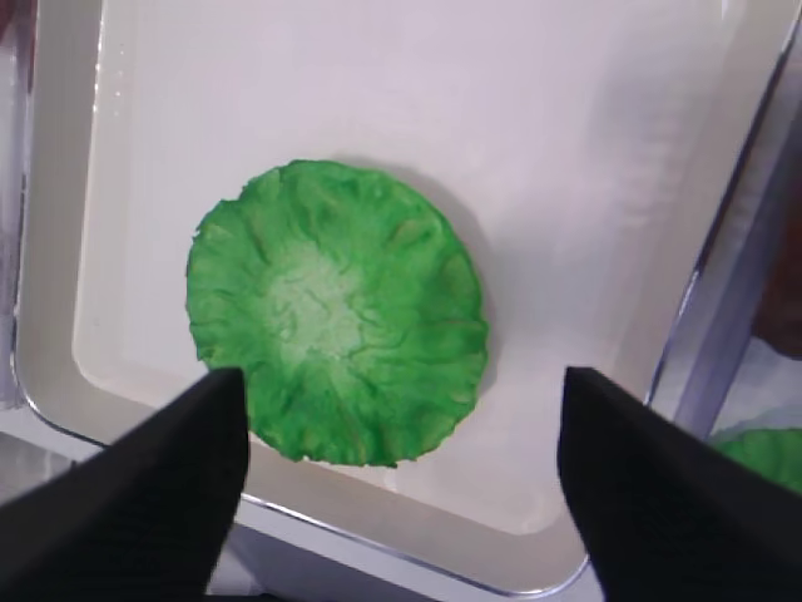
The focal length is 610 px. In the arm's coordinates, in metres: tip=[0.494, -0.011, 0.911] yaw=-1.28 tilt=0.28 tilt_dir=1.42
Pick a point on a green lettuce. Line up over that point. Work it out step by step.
Green lettuce: at (332, 285)
Spot straight below the gripper: (471, 281)
Offset right in the image ≈ -0.050 m
Offset up in the image ≈ -0.004 m
Image right, in the arm's axes = (cos(yaw), sin(yaw)) = (cos(-1.28), sin(-1.28)) = (0.287, -0.958)
Image up, in the arm's axes = (-sin(yaw), cos(yaw)) = (0.958, 0.287)
Move = offset right × image right + offset up × image up = -0.050 × (0.287, -0.958) + (-0.004) × (0.958, 0.287) = (-0.018, 0.047) m
Target = tip + move = (0.494, -0.011) + (-0.018, 0.047) = (0.476, 0.036) m
Length of the move = √((-0.018)² + 0.047²) = 0.050 m
Lined up before the move (within 0.02 m)? 0.050 ≥ 0.02, so no
